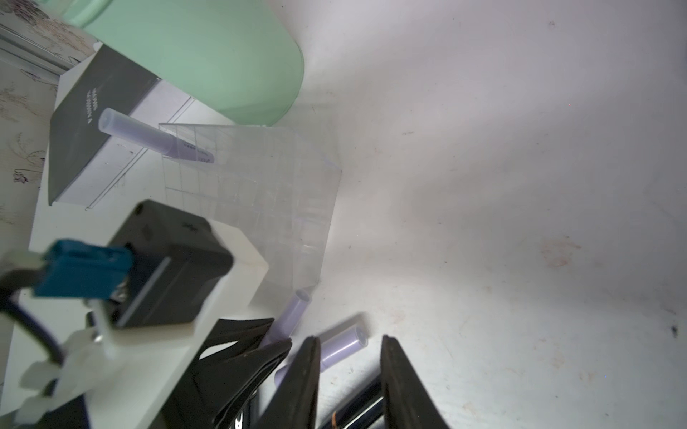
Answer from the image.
Q: Between the spot at x=400, y=221 and the spot at x=335, y=139, how far is it in centimeters? Digits only.
A: 9.2
Q: Any idea how far the spot at x=479, y=248 is from the spot at x=514, y=63 in centimeters? Digits only.
A: 12.4
Q: Measured from the camera, is the spot at x=479, y=248 farther than the spot at x=335, y=139? Return a boolean.
A: False
Q: How far is the spot at x=513, y=99 from me, looking through this camera in centimeters? Digits only.
A: 16.7
Q: Tell me how far it is between the spot at x=561, y=113 and the spot at x=513, y=99. Measure in centimeters. Digits only.
A: 2.9
Q: What's the range from the camera to the spot at x=514, y=63 in centimeters? Digits only.
A: 17.0
Q: Tell me the distance from the viewpoint to the spot at x=400, y=221. Measure in centimeters. Digits only.
A: 18.5
Q: I'd like the distance from the camera to the spot at x=521, y=212. Measure in centimeters. Digits only.
A: 15.6
